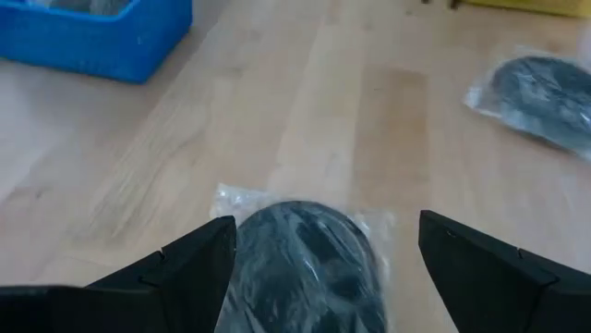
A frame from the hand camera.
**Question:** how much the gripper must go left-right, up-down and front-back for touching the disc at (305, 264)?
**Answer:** 0.7 centimetres left, 3.1 centimetres down and 1.7 centimetres forward.

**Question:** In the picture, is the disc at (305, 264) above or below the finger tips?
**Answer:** Below.

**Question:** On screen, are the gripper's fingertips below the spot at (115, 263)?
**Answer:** No.

